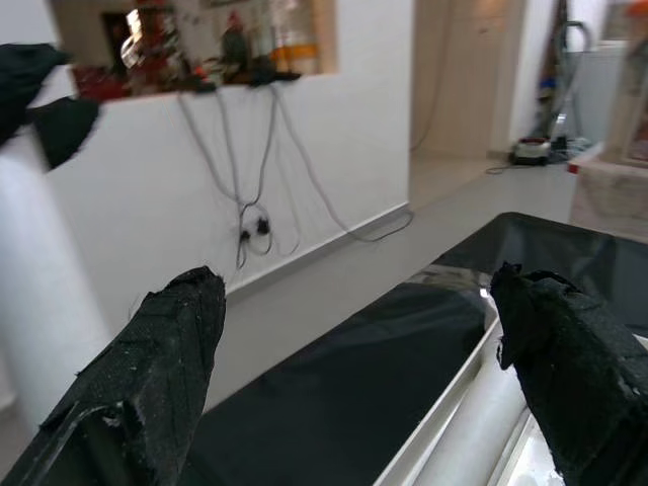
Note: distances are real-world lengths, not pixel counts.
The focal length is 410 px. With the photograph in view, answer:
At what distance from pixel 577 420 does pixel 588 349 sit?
13mm

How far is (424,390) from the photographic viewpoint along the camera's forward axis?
34.1 cm

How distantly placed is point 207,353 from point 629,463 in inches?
3.07

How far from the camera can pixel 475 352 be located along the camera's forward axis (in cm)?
31.2

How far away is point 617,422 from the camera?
6.1 cm

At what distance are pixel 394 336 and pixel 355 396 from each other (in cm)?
8.3

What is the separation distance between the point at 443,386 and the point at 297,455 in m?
0.14

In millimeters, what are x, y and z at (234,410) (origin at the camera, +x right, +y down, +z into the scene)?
(-73, 142, 333)

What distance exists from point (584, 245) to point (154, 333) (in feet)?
1.97

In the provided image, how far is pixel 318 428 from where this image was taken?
0.31 metres

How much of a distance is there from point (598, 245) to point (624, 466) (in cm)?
57.2

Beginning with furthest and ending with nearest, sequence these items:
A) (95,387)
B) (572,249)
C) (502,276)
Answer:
(572,249)
(502,276)
(95,387)

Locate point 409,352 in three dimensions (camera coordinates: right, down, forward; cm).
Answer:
(8.0, 10.7, 37.9)

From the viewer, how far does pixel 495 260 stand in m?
0.52

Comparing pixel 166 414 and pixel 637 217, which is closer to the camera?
pixel 166 414

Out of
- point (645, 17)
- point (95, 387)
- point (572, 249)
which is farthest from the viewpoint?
point (645, 17)

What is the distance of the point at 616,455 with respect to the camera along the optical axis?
63 millimetres

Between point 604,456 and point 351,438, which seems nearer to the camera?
point 604,456

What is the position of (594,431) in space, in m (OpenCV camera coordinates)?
(0.044, 0.032, 0.066)

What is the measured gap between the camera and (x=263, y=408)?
33.3 cm

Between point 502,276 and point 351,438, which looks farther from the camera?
point 351,438

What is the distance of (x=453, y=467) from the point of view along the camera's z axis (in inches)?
9.48

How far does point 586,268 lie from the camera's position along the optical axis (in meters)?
0.49
